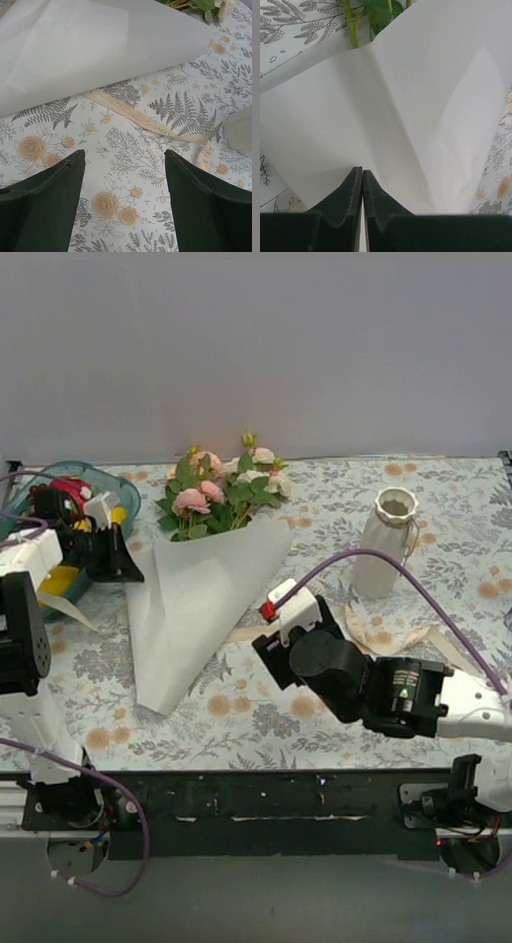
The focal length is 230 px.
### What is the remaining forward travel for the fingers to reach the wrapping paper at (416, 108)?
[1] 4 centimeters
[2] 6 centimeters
[2] 6 centimeters

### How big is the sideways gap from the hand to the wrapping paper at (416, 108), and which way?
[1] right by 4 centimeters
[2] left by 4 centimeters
[1] right by 4 centimeters

